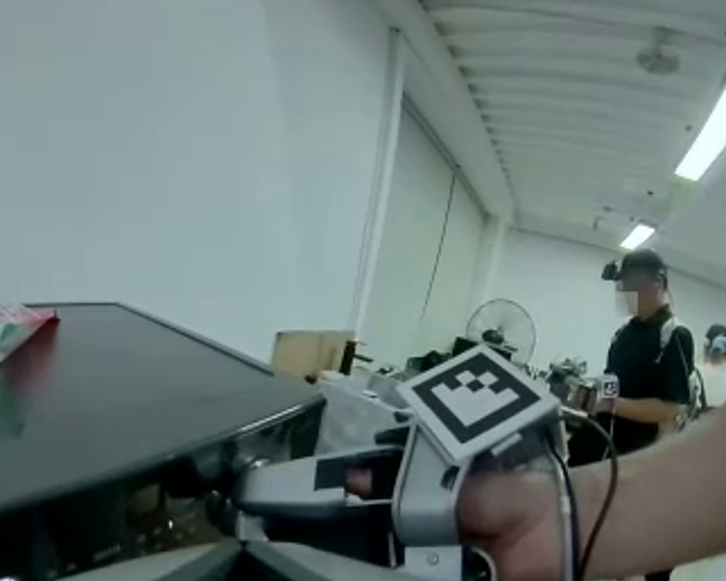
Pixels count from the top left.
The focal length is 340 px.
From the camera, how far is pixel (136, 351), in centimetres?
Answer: 29.2 centimetres
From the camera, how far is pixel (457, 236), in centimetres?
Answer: 387.4 centimetres
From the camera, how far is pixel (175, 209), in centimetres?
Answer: 87.4 centimetres
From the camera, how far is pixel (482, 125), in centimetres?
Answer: 313.2 centimetres
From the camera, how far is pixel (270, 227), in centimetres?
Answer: 122.6 centimetres
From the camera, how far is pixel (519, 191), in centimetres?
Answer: 458.2 centimetres
